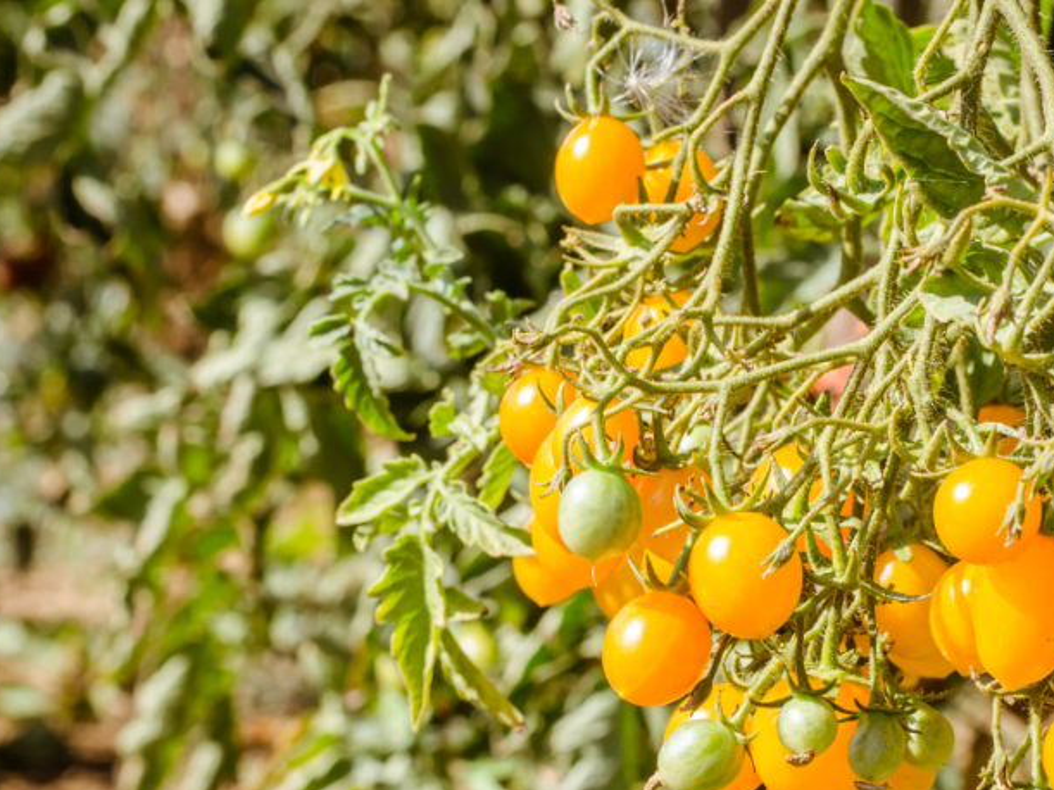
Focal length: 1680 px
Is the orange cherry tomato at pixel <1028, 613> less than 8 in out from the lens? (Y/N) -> N
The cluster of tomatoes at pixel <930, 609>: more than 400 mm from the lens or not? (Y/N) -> N
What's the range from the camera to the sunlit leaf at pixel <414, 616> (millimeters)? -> 375 mm
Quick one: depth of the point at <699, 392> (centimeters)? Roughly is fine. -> 30 cm
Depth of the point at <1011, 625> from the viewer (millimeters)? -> 278 mm
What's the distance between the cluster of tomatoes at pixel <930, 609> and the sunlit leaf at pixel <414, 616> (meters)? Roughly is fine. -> 0.13 m
